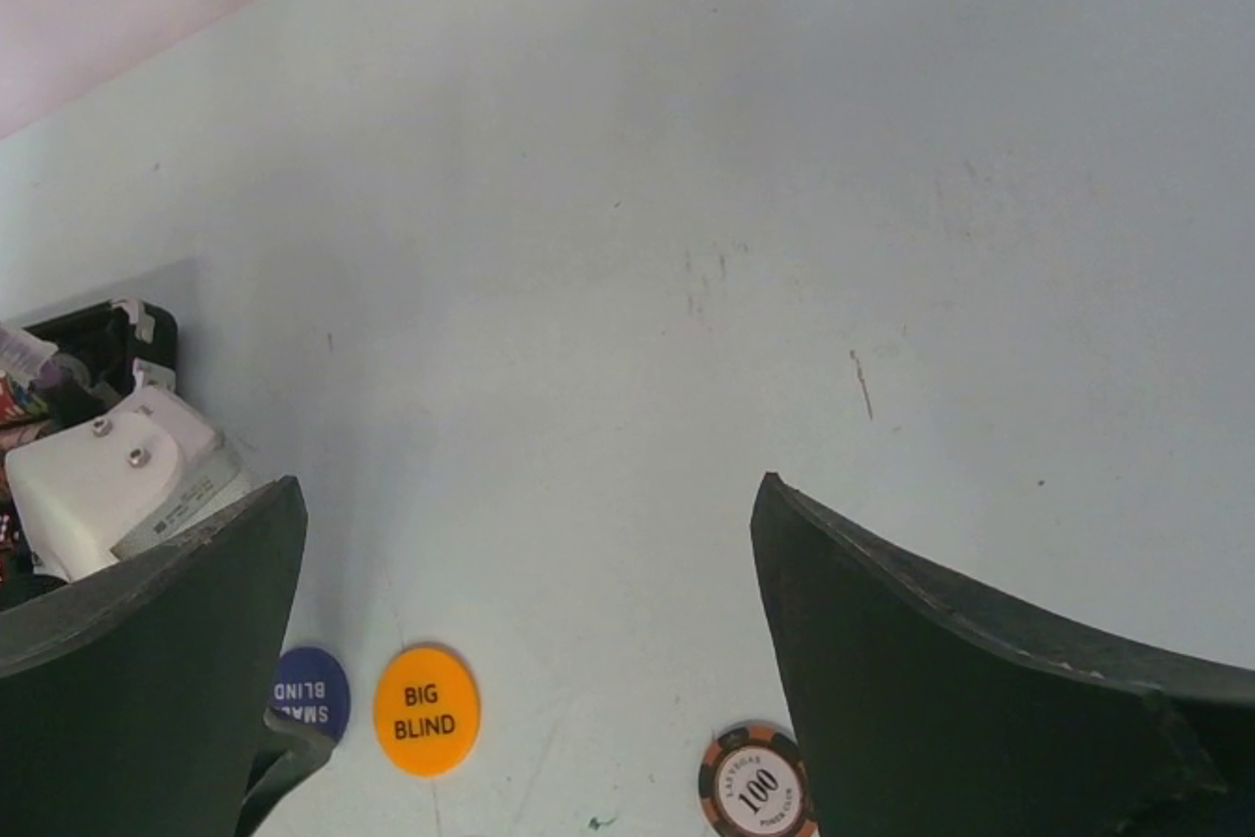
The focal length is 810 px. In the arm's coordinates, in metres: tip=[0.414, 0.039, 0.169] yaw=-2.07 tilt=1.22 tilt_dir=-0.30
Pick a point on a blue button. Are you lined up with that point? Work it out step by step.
Blue button: at (309, 697)
Spot straight below the gripper: (731, 567)
Error right in the picture ≈ -0.185 m
Error up in the picture ≈ -0.050 m
Picture right, in the arm's axes = (cos(yaw), sin(yaw)) = (cos(-2.07), sin(-2.07)) = (-0.479, -0.878)
Picture up, in the arm's axes = (-sin(yaw), cos(yaw)) = (0.878, -0.479)
Move = error right × picture right + error up × picture up = -0.185 × (-0.479, -0.878) + (-0.050) × (0.878, -0.479) = (0.045, 0.186) m
New position = tip + move = (0.414, 0.039) + (0.045, 0.186) = (0.459, 0.225) m
Length of the move = √(0.045² + 0.186²) = 0.191 m
Lined up (within 0.02 m)? 0.191 ≥ 0.02, so no
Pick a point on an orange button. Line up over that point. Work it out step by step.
Orange button: at (424, 699)
Spot straight below the gripper: (731, 567)
Error right in the picture ≈ -0.125 m
Error up in the picture ≈ -0.047 m
Picture right, in the arm's axes = (cos(yaw), sin(yaw)) = (cos(-2.07), sin(-2.07)) = (-0.479, -0.878)
Picture up, in the arm's axes = (-sin(yaw), cos(yaw)) = (0.878, -0.479)
Move = error right × picture right + error up × picture up = -0.125 × (-0.479, -0.878) + (-0.047) × (0.878, -0.479) = (0.019, 0.132) m
New position = tip + move = (0.414, 0.039) + (0.019, 0.132) = (0.433, 0.171) m
Length of the move = √(0.019² + 0.132²) = 0.133 m
Lined up to begin with (within 0.02 m)? 0.133 ≥ 0.02, so no
